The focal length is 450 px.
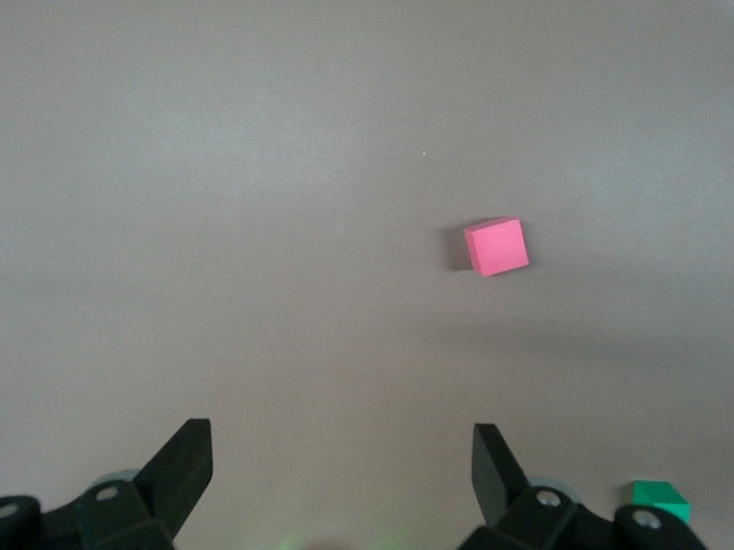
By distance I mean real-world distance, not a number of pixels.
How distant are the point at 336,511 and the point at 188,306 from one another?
0.392 metres

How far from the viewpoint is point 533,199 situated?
0.594 meters

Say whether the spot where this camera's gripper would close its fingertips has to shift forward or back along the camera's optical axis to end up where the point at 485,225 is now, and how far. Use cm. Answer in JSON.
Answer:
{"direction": "forward", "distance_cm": 41.3}

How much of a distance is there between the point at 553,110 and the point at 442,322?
317mm

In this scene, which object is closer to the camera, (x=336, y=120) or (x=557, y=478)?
(x=336, y=120)

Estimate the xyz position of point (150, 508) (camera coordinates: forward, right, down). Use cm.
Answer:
(11.4, -5.7, 5.9)

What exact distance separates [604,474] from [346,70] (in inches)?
27.13

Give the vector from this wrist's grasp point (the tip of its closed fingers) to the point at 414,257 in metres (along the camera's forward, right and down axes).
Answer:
(0.453, 0.071, -0.094)

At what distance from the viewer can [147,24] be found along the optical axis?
57.7cm

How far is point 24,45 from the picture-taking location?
590 mm

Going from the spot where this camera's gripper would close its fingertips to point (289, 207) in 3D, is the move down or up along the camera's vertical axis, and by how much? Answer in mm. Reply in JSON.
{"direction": "up", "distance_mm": 161}

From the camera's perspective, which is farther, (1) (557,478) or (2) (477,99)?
(1) (557,478)

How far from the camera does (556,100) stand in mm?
569

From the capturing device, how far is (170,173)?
612mm

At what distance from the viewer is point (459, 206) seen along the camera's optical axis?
60.1 cm

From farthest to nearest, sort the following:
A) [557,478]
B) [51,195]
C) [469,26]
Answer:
1. [557,478]
2. [51,195]
3. [469,26]

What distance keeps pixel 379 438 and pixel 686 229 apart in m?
0.518

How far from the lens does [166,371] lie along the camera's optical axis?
668 mm

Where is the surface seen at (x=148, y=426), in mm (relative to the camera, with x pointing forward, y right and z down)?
(686, -345, 229)

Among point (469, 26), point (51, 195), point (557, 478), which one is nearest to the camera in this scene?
point (469, 26)

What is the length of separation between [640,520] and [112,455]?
79.6 cm

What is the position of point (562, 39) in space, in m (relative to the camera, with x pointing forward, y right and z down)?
(0.555, 0.242, -0.303)

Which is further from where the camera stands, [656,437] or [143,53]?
[656,437]

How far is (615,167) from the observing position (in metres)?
0.581

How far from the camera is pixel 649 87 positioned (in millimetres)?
560

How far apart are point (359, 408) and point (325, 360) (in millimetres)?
90

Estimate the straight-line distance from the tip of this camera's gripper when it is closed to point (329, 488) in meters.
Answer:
0.590
